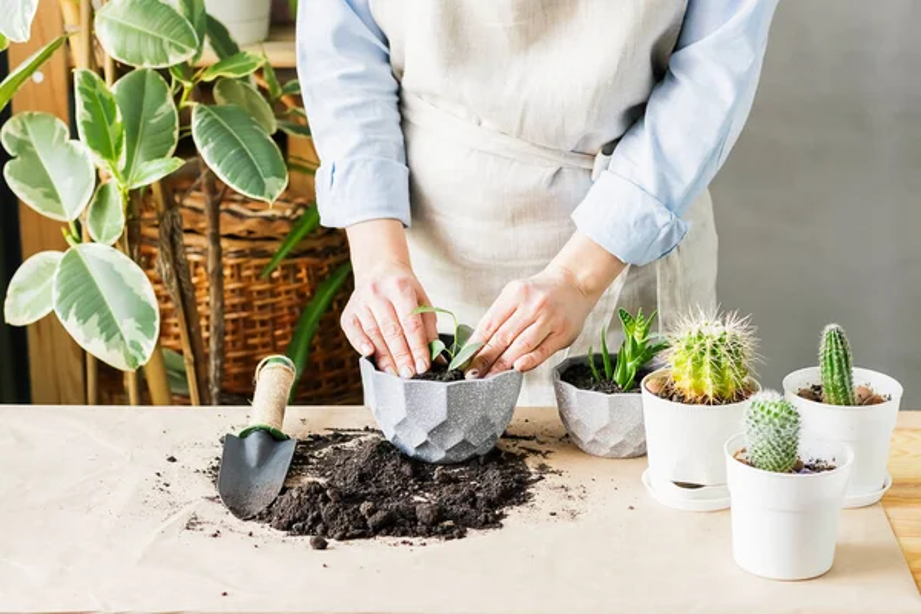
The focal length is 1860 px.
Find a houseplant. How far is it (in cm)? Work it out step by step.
Position in the image: (697, 409)
Opposite edges: (676, 507), (716, 313)
Apparent size = √((716 − 676)² + (507 − 313)²) = 198 px
Physical size ≈ 16.0 cm
Distance = focal length × physical size / apparent size = 1860 × 16.0 / 198 = 150.3 cm
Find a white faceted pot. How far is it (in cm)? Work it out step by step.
Position in the image: (441, 413)
Opposite edges: (367, 404), (510, 418)
Apparent size = √((510 − 367)² + (418 − 404)²) = 144 px
Physical size ≈ 12.2 cm
Distance = focal length × physical size / apparent size = 1860 × 12.2 / 144 = 157.6 cm
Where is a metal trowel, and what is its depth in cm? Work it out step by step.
Position in the image: (260, 444)
Opposite edges: (240, 518), (283, 356)
Apparent size = √((283 − 240)² + (518 − 356)²) = 168 px
Physical size ≈ 14.3 cm
Distance = focal length × physical size / apparent size = 1860 × 14.3 / 168 = 158.3 cm
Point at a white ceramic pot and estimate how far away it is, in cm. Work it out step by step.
Position in the image: (786, 513)
Opposite edges: (762, 576), (815, 441)
Apparent size = √((815 − 762)² + (576 − 441)²) = 145 px
Physical size ≈ 10.9 cm
Distance = focal length × physical size / apparent size = 1860 × 10.9 / 145 = 139.8 cm
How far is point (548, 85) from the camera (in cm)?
175.7
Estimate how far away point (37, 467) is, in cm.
160.4
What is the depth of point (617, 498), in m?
1.543
